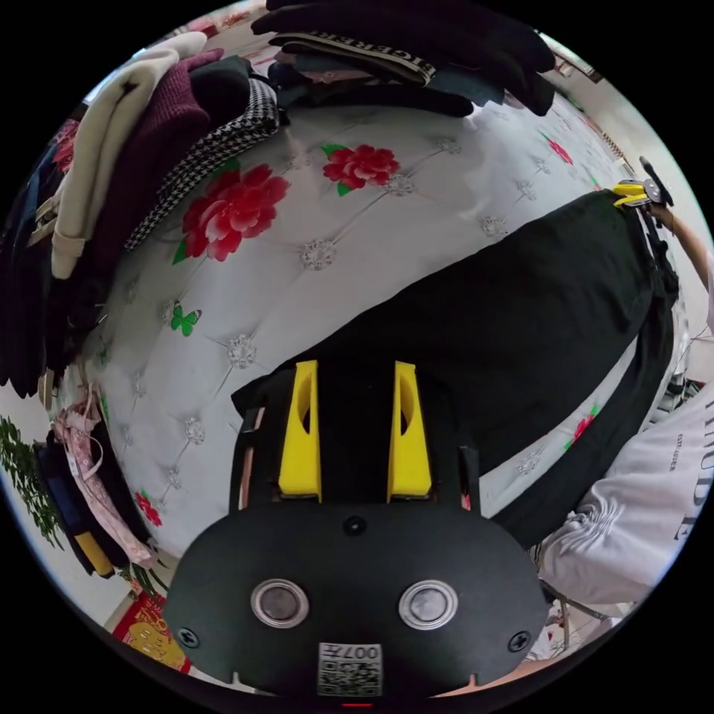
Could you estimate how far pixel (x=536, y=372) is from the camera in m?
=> ~0.160m
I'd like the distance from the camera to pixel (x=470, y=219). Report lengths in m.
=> ~0.156m
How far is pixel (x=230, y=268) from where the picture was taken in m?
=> ~0.163m
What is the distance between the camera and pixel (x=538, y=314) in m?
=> ~0.155m
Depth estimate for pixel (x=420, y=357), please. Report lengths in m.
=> ~0.167m
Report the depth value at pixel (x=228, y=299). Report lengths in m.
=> ~0.165m
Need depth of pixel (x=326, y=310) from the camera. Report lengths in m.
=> ~0.165m
